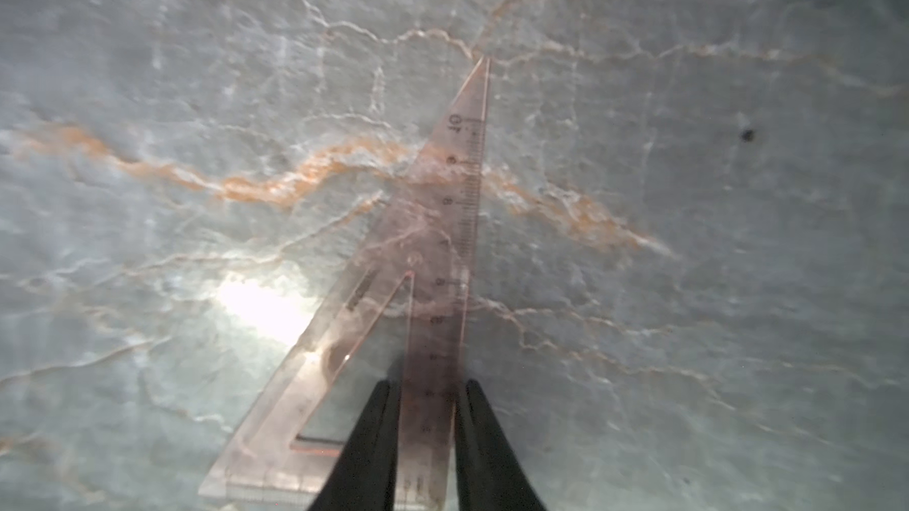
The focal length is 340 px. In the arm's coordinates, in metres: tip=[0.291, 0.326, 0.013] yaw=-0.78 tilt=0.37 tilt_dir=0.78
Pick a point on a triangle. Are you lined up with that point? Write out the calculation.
Triangle: pixel (273, 466)
Spot straight below the gripper: (424, 394)
Offset right in the image: about -0.045 m
Offset up in the image: about -0.021 m
Image right, in the arm's axes = (cos(yaw), sin(yaw)) = (cos(-0.78), sin(-0.78)) = (0.711, -0.703)
Image up, in the arm's axes = (-sin(yaw), cos(yaw)) = (0.703, 0.711)
Move = offset right * image right + offset up * image up = -0.045 * (0.711, -0.703) + (-0.021) * (0.703, 0.711) = (-0.047, 0.017) m
Goal = tip + move = (0.291, 0.326) + (-0.047, 0.017) = (0.244, 0.343) m
Distance to move = sqrt((-0.047)^2 + 0.017^2) = 0.050 m
Lined up (within 0.02 m)? 0.050 >= 0.02, so no
